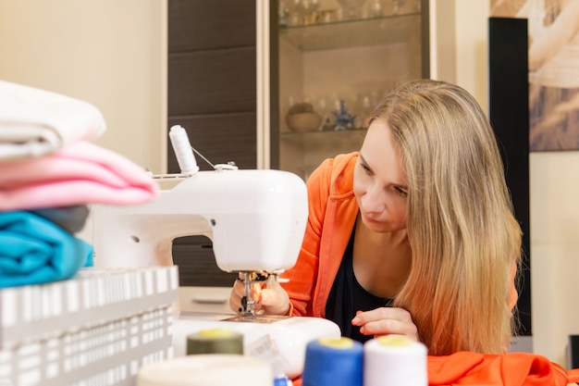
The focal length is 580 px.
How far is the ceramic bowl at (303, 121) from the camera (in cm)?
250.0
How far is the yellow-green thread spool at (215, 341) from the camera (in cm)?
52.8
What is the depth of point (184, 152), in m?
0.90
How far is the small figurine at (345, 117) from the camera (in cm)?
249.8
